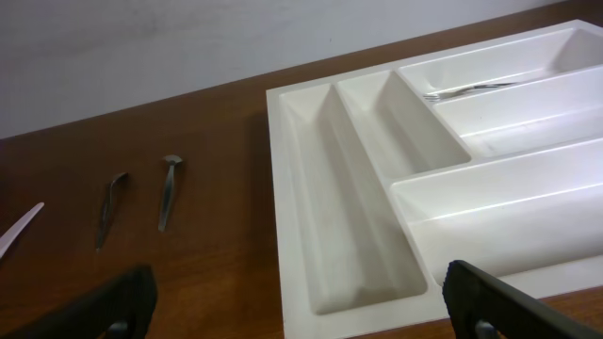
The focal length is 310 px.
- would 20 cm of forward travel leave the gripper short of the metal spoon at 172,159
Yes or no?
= Yes
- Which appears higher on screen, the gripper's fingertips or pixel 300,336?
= The gripper's fingertips
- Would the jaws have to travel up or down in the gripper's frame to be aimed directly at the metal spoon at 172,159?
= Down
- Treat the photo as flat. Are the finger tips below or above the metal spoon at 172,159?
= Below
